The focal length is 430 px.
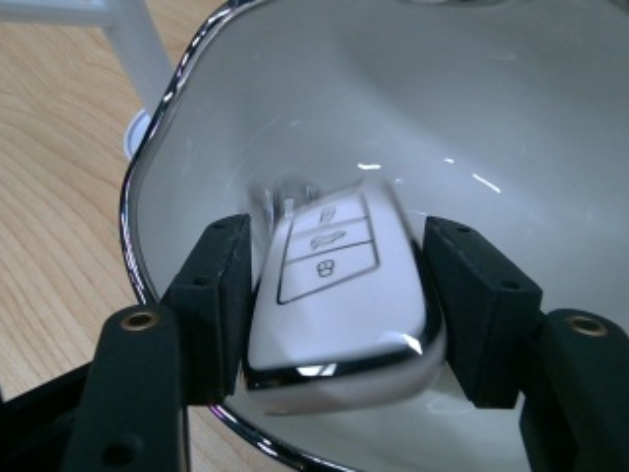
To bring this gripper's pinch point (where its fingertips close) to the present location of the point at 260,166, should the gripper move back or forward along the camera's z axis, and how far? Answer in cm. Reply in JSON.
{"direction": "forward", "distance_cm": 2.1}

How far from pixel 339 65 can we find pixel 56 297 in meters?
0.159

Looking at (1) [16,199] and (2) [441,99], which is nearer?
(2) [441,99]

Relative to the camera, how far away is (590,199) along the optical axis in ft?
0.379

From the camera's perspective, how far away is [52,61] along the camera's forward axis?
0.280m

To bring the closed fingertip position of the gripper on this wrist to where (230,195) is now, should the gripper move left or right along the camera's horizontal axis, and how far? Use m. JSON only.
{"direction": "left", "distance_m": 0.030}

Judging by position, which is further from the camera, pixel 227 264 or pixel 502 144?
pixel 502 144

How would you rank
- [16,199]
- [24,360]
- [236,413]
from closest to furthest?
1. [236,413]
2. [24,360]
3. [16,199]

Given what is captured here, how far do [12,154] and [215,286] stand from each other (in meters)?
0.234

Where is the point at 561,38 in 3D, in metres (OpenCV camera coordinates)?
(0.058, -0.046, 0.101)

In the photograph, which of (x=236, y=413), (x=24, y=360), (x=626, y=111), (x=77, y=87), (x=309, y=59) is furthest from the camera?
(x=77, y=87)

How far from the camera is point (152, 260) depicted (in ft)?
0.329

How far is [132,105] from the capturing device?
9.79 inches

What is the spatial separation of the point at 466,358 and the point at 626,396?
28 mm

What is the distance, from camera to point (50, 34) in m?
0.296

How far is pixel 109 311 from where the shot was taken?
183 millimetres

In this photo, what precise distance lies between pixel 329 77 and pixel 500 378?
0.101 metres

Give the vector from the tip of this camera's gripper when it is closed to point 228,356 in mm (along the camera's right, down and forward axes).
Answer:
(-22, 16, -33)

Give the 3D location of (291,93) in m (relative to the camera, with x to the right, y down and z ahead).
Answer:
(-0.007, -0.045, 0.136)

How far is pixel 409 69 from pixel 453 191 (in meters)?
0.042

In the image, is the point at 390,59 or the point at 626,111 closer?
the point at 626,111

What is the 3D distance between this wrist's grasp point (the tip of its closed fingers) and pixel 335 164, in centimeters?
4.3

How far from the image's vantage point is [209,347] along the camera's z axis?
7.6 cm

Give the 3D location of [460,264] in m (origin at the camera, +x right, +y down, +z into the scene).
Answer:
(0.029, 0.006, 0.084)

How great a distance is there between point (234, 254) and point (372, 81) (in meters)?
0.082

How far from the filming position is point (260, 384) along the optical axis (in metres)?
0.080

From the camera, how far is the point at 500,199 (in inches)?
5.47
